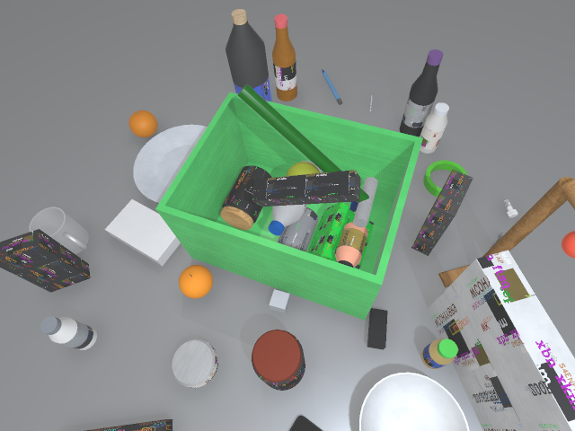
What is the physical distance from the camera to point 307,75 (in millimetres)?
1106

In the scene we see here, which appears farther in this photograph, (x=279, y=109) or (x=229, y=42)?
(x=229, y=42)

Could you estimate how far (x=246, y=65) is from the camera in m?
0.82

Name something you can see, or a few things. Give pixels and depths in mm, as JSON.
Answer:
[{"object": "box", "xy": [308, 189], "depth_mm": 644}, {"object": "bottle", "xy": [247, 57], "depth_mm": 803}]

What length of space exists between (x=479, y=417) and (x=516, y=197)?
1.603 ft

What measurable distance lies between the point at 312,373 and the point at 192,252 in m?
0.35

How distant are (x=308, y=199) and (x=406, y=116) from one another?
430 millimetres

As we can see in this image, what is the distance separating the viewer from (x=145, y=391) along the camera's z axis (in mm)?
711

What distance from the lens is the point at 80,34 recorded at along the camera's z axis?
127.8 centimetres

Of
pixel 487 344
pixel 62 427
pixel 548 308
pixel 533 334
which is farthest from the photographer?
pixel 548 308

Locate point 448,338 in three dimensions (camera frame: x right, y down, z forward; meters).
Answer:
(0.298, 0.227, 0.688)

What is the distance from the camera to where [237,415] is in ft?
2.24

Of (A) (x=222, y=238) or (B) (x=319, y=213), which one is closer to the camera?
(A) (x=222, y=238)

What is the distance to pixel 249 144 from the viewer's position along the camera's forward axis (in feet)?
2.93

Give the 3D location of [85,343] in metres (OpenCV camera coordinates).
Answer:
(-0.400, 0.254, 0.738)

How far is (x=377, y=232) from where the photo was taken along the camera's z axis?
2.755 feet

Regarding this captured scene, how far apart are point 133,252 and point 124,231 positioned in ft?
0.18

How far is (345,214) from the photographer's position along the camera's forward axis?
76.1 cm
